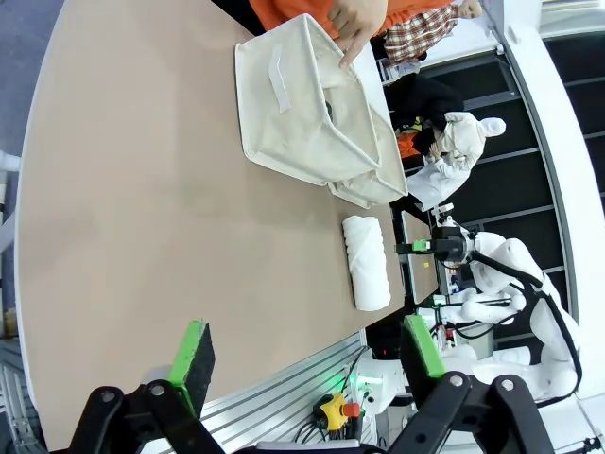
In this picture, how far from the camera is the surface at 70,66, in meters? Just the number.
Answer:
0.250
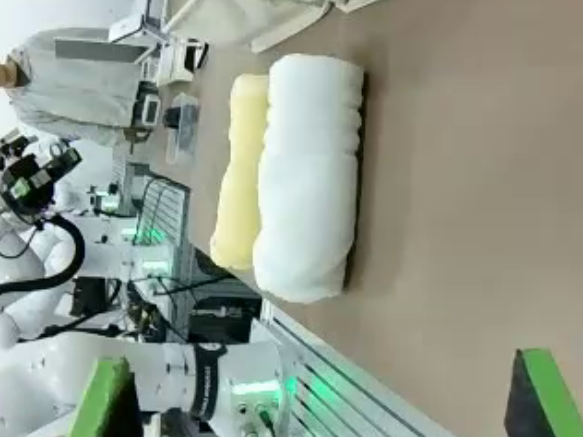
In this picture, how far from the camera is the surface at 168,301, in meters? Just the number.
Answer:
2.108
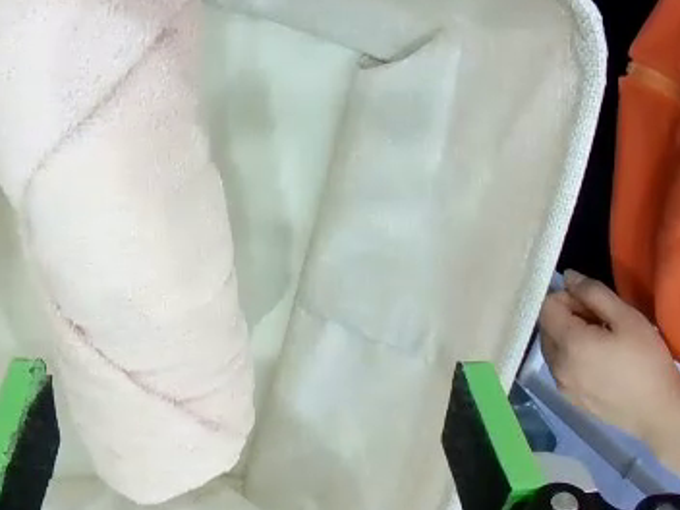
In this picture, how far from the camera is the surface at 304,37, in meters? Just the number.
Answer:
0.269
